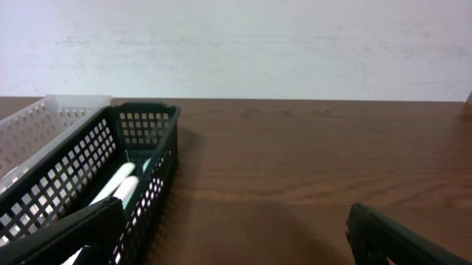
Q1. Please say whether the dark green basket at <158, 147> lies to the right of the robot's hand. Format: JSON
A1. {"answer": false}

